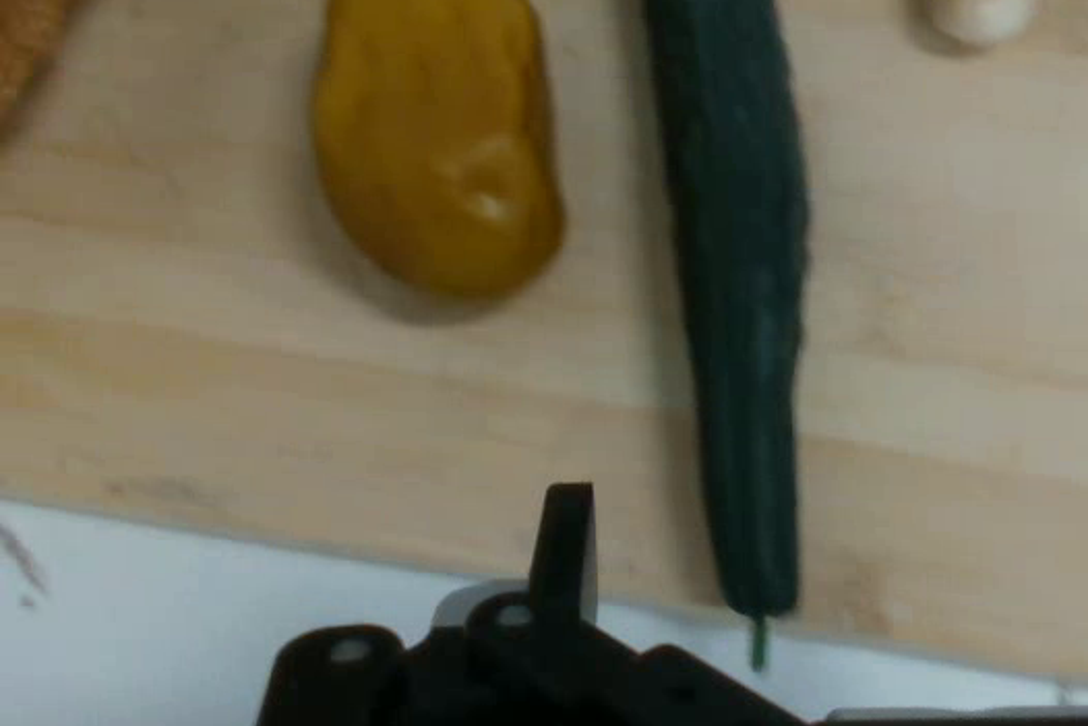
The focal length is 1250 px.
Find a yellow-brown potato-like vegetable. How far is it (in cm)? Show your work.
Pixel: (429, 96)
Endpoints: (315, 131), (550, 104)
Apparent span = √((550 − 315)² + (131 − 104)²) = 237 px
Physical span ≈ 5.6 cm
Depth = focal length × physical span ÷ apparent span = 1250 × 5.6 ÷ 237 = 29.5 cm
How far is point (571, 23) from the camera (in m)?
0.347
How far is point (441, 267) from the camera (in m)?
0.289
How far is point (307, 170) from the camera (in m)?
0.331
